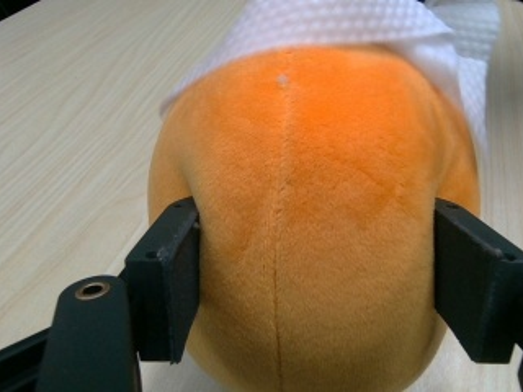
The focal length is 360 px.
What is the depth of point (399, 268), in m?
0.074
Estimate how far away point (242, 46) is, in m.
0.095
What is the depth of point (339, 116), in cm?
7.7
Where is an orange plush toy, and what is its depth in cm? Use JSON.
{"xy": [309, 221], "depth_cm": 7.3}
